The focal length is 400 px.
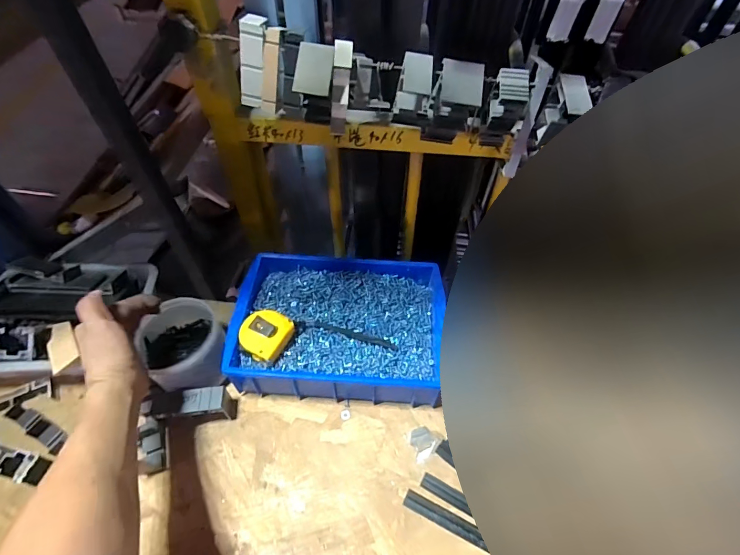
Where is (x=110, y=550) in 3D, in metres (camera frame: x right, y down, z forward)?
(-0.184, 0.193, 0.283)

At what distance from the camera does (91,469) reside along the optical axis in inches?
12.93

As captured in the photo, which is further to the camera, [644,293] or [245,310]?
[644,293]

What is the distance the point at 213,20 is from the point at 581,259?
69.1 cm

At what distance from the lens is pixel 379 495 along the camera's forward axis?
0.508 meters

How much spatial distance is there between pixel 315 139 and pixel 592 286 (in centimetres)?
55.2

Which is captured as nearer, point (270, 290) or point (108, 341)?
point (108, 341)

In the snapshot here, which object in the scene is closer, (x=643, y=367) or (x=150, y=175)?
(x=150, y=175)

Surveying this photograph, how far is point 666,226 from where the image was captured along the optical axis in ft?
2.033

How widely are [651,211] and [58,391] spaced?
3.067 ft

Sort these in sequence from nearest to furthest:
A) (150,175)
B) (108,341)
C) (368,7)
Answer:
(108,341)
(150,175)
(368,7)

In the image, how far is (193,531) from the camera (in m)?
0.481

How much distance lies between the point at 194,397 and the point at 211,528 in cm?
15.8

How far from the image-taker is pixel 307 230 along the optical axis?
3.110ft

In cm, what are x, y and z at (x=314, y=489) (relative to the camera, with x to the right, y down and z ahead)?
(-7.1, 27.2, 51.4)

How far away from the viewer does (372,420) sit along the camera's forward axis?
563 millimetres

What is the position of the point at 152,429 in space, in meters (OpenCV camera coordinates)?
(-0.293, 0.205, 0.538)

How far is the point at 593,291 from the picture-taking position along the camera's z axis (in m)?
0.727

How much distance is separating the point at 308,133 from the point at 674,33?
58.8 centimetres

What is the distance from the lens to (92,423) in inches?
14.45

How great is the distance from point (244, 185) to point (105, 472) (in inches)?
18.72

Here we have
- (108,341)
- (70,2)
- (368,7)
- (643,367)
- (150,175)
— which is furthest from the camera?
(643,367)

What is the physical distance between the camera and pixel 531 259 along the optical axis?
80.8 centimetres
